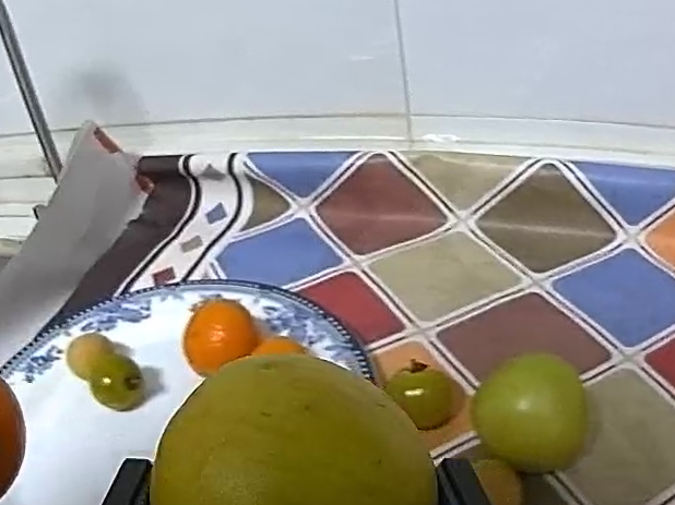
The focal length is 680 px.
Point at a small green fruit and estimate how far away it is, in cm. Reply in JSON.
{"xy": [422, 391], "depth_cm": 29.2}
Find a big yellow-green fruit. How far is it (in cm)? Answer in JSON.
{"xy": [294, 484], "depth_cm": 9.9}
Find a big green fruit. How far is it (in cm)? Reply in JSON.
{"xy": [531, 406], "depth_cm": 24.9}
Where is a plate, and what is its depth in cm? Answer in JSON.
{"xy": [75, 440], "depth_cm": 32.6}
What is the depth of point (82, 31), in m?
0.473
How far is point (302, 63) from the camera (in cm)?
43.7
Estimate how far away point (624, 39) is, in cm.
35.1
